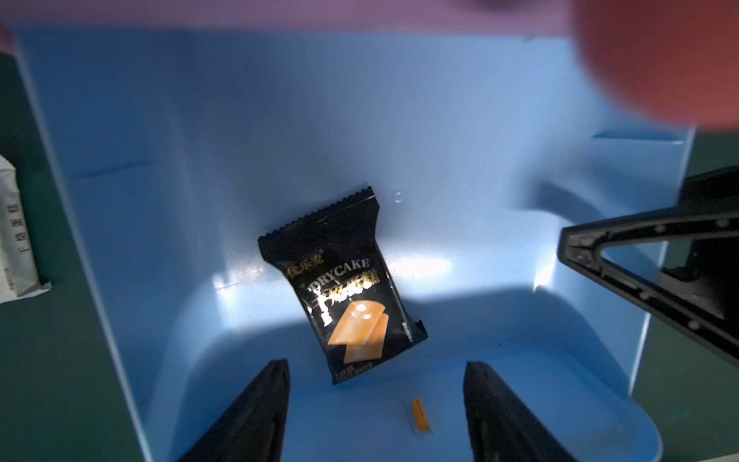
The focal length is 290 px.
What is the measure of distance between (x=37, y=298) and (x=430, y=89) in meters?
0.264

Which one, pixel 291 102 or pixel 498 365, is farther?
pixel 498 365

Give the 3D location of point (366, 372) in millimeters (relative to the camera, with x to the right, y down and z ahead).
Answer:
(-2, 82, 184)

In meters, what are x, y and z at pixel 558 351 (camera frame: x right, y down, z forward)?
(0.123, 0.073, 0.186)

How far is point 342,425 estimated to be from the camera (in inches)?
6.48

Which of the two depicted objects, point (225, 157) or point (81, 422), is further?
point (81, 422)

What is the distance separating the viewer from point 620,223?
0.108 metres

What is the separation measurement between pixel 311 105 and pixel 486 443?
0.138 meters

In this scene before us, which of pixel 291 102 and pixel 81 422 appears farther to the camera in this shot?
pixel 81 422

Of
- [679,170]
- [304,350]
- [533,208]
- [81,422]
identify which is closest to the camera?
[679,170]

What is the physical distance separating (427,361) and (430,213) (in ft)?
0.311

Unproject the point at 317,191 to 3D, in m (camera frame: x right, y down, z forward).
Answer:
(-0.026, -0.019, 0.148)

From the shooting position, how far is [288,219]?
0.501ft

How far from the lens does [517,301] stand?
0.188 m

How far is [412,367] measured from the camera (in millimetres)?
189

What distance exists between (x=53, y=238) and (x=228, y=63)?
0.161 m

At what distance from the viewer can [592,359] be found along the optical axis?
0.170 meters

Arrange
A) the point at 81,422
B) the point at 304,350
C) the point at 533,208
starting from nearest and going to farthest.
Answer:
the point at 533,208 < the point at 304,350 < the point at 81,422

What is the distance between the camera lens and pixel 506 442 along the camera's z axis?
0.071 meters

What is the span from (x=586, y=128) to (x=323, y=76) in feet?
0.438

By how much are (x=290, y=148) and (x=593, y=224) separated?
5.54 inches

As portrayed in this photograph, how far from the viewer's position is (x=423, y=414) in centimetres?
16.3

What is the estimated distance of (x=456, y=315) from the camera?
185mm
